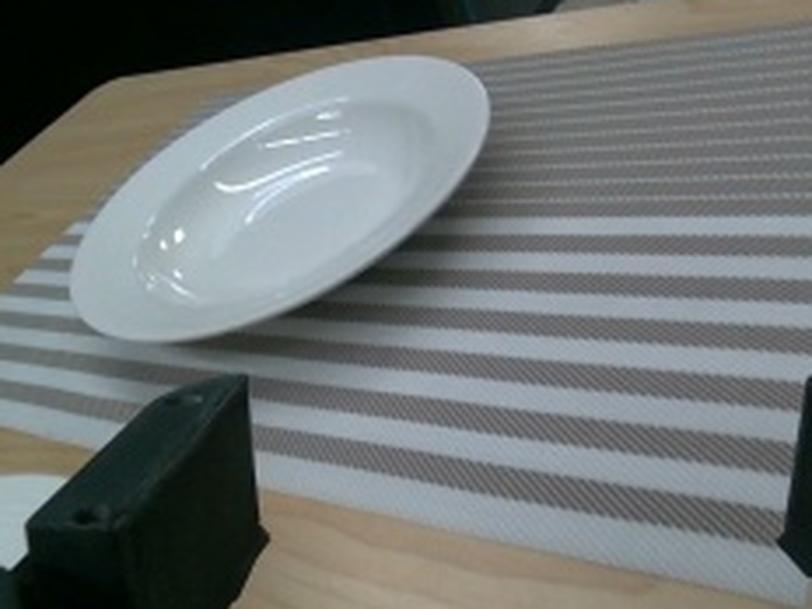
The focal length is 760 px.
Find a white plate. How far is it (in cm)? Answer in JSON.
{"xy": [306, 180], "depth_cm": 40.5}
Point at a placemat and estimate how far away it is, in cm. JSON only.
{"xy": [530, 393], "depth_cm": 26.0}
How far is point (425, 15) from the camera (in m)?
1.653
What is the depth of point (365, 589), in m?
0.230
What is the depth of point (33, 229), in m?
0.504
